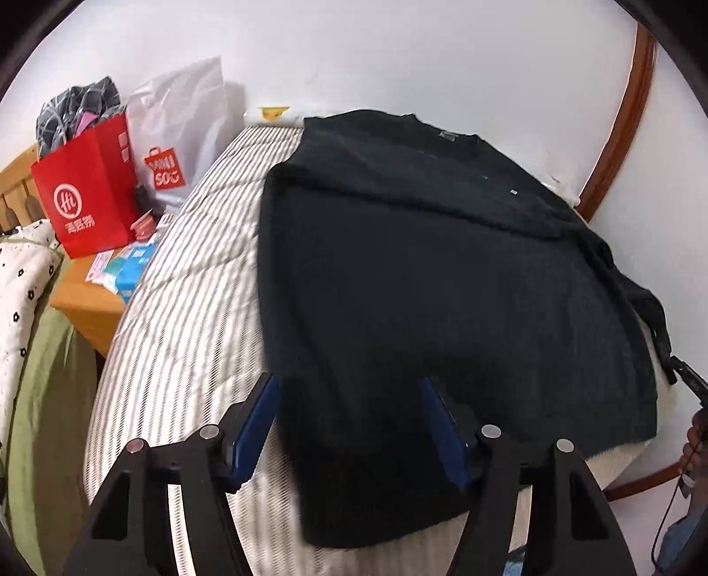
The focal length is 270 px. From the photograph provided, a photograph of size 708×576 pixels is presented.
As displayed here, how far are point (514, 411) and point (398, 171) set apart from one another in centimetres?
32.7

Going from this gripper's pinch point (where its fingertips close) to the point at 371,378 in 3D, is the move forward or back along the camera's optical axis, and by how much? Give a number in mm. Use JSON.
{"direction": "forward", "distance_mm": 37}

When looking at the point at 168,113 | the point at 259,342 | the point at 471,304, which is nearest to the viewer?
the point at 259,342

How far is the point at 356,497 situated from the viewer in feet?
0.403

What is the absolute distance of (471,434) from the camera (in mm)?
73

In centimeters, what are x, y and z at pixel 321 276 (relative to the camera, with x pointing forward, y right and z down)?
(21.0, -2.3, -2.4)

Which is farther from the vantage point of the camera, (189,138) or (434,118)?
(434,118)

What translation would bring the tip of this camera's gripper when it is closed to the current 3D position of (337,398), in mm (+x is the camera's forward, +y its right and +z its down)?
(24, -8, 19)

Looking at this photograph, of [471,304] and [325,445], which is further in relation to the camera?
[471,304]

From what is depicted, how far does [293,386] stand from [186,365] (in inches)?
2.92

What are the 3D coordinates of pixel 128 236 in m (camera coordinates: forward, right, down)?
(0.400, -0.451, -0.141)

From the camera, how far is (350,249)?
23.7 centimetres

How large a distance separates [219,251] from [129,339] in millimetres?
109

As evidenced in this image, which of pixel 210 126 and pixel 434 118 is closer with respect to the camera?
pixel 210 126

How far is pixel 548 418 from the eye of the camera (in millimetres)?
163

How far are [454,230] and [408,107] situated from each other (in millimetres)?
375

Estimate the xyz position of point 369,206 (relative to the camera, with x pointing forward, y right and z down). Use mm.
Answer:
(286, 21, -111)

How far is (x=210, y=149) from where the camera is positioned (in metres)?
0.406

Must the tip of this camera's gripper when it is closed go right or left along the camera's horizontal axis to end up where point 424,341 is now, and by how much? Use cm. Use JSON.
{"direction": "right", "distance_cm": 5.4}

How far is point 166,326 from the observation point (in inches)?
6.48

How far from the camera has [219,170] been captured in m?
0.305

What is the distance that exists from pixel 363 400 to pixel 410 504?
71 millimetres

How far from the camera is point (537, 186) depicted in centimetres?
46.9

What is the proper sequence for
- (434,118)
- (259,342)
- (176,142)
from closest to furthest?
(259,342), (176,142), (434,118)

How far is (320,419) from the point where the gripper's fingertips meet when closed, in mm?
37

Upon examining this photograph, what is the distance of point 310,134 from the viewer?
36.4cm

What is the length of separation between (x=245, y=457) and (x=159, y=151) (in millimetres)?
533
